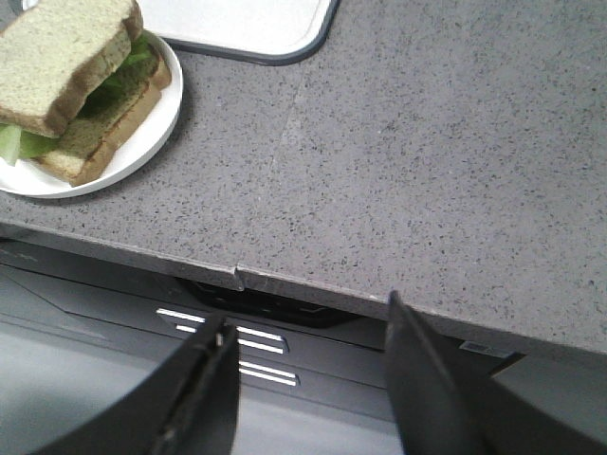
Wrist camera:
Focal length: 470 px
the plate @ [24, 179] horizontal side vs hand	Left.
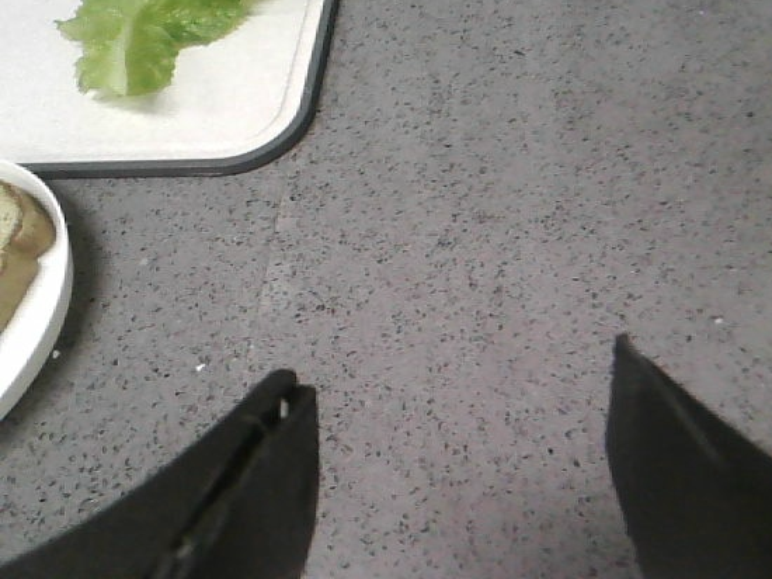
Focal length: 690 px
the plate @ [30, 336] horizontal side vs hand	Left.
